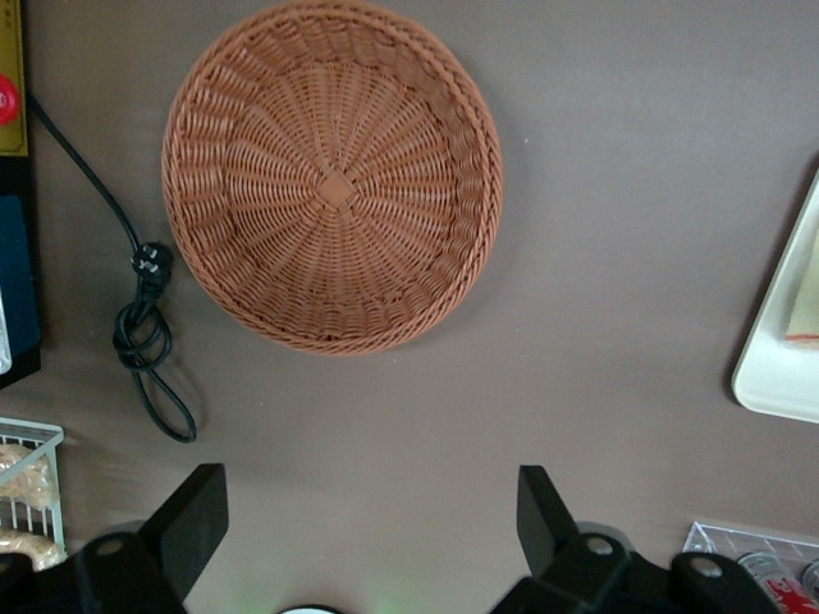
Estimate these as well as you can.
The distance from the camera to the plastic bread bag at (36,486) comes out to 561 mm.
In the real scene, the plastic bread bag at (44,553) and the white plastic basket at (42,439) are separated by 157 mm, point to point.
